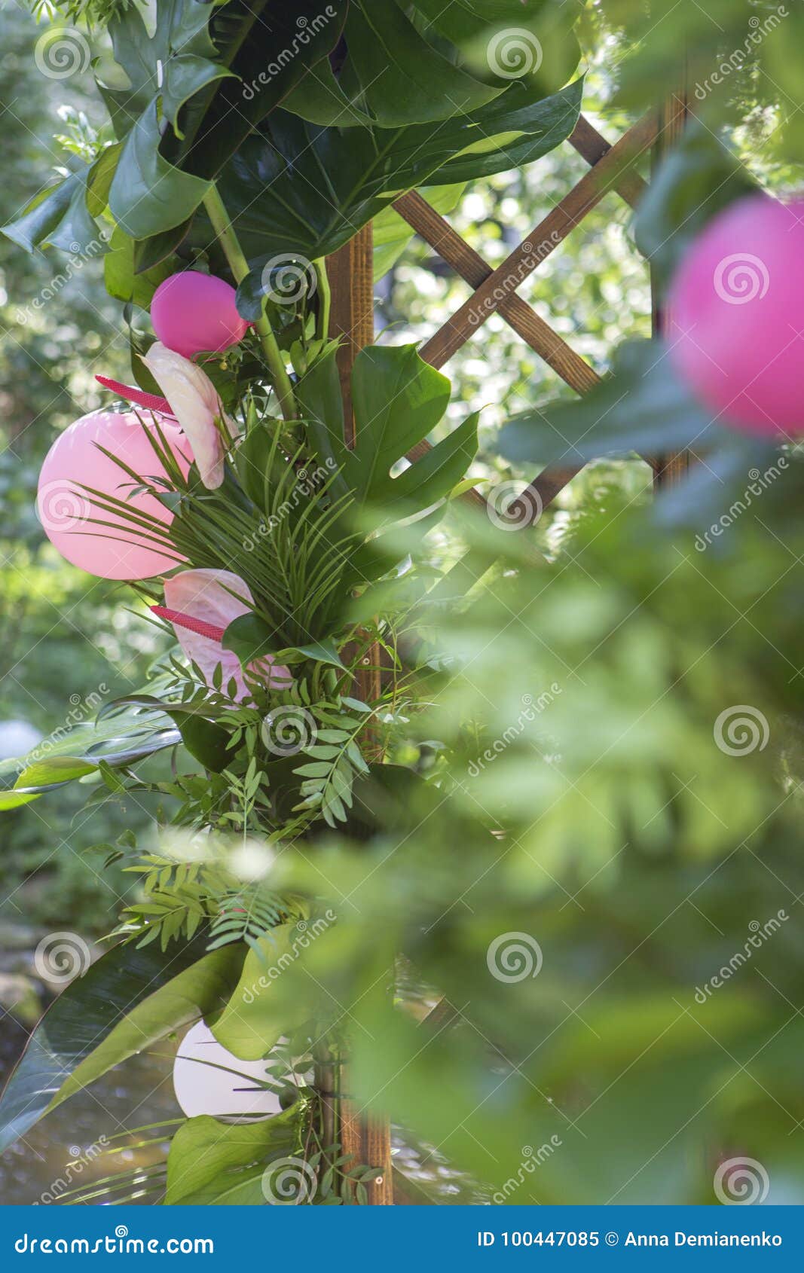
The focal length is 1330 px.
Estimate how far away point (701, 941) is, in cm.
68.9
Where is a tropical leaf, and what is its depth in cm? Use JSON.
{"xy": [372, 168], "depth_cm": 165.8}
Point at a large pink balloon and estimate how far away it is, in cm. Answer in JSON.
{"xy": [110, 480], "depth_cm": 176.0}
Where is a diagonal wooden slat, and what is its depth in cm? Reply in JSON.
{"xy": [539, 242], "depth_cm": 185.9}
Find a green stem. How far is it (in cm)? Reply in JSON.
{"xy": [263, 320], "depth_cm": 167.0}
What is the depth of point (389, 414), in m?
1.58
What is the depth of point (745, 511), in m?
0.69
